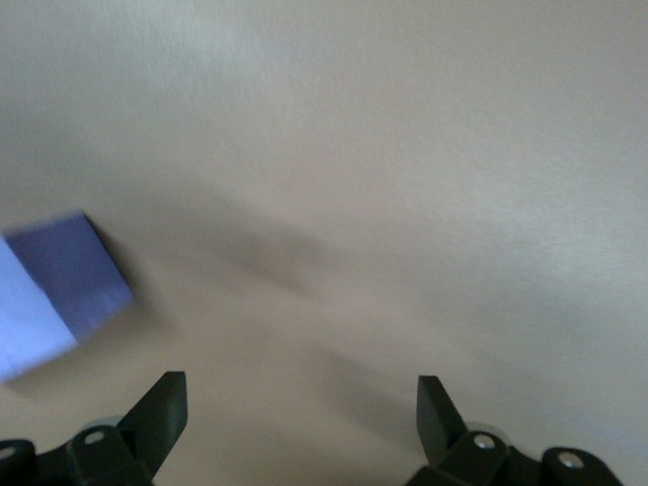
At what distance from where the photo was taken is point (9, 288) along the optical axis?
179 millimetres

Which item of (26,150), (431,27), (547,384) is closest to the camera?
(431,27)

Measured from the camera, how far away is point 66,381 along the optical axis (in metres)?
0.258

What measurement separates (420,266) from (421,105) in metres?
0.091

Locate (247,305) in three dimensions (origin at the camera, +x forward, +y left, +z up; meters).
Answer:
(0.242, 0.049, -0.036)

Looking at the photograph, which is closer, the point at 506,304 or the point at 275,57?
the point at 275,57

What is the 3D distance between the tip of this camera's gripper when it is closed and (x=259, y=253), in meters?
0.095

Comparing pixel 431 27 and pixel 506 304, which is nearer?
pixel 431 27

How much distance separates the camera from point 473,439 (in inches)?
4.18

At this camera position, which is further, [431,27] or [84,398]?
[84,398]

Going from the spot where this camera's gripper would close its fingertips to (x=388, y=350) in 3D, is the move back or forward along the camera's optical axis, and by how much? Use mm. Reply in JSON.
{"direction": "forward", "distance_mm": 82}

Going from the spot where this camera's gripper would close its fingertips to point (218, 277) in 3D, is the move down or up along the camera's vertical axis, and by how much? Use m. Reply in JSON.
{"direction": "up", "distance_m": 0.044}

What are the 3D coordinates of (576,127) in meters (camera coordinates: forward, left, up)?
(0.211, -0.135, 0.065)

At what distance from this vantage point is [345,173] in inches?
8.68

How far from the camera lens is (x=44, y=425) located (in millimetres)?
267

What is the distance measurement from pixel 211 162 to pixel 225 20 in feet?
0.241

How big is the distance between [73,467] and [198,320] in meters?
0.153

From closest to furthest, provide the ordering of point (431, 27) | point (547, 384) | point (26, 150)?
1. point (431, 27)
2. point (26, 150)
3. point (547, 384)

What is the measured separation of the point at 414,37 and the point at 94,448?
217 millimetres

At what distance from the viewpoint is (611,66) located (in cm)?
20.3

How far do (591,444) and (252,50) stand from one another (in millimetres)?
325

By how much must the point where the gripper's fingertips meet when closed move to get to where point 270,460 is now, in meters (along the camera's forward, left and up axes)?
(0.105, 0.029, -0.085)

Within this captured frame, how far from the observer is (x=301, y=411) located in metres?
0.259

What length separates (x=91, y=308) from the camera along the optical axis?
0.206m

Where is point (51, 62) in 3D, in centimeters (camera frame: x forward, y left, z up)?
(21.0, 14.9, 10.0)

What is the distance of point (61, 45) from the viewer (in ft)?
0.681

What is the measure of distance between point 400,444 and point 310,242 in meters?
0.152
